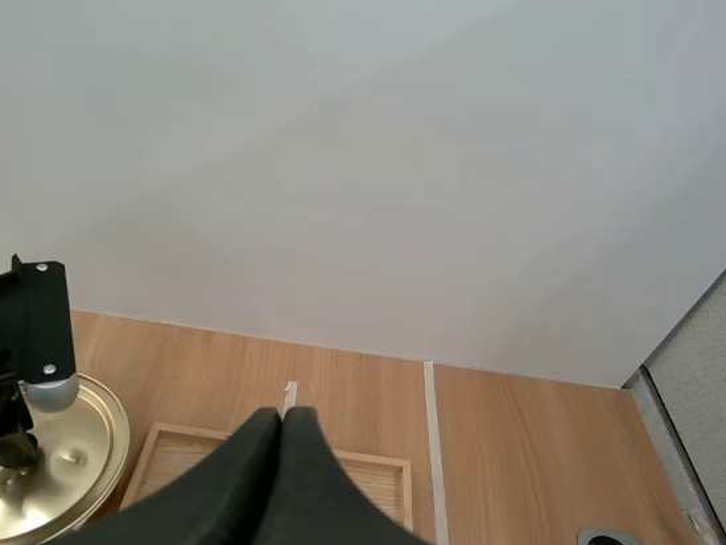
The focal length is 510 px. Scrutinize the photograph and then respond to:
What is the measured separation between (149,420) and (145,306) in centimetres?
14.4

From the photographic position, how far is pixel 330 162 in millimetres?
464

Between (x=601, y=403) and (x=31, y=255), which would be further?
(x=601, y=403)

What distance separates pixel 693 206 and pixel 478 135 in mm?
222

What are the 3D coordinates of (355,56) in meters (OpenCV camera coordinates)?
(-0.006, -0.167, 0.400)

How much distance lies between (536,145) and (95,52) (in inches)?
14.59

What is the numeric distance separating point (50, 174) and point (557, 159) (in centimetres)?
47.0

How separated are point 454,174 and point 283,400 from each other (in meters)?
0.30

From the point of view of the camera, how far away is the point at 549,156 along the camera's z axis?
0.45 m

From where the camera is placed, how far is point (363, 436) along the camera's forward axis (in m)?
0.55

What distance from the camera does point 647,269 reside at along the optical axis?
53.8cm

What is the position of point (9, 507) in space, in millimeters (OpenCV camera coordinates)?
(-266, 177, 365)

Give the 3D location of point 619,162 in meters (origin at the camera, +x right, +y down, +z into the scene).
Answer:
(0.225, -0.096, 0.458)

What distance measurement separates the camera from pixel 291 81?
0.41 metres

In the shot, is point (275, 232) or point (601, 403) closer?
point (275, 232)

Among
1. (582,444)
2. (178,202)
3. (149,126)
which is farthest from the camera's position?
(582,444)

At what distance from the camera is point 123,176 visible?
47.8 centimetres

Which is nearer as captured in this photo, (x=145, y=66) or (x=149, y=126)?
(x=145, y=66)

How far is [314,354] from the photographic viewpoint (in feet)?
2.04

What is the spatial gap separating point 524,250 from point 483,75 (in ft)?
0.61

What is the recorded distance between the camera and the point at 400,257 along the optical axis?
21.07 inches

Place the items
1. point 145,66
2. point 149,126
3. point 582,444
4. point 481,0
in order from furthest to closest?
1. point 582,444
2. point 149,126
3. point 145,66
4. point 481,0

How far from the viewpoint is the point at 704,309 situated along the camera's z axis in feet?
1.86
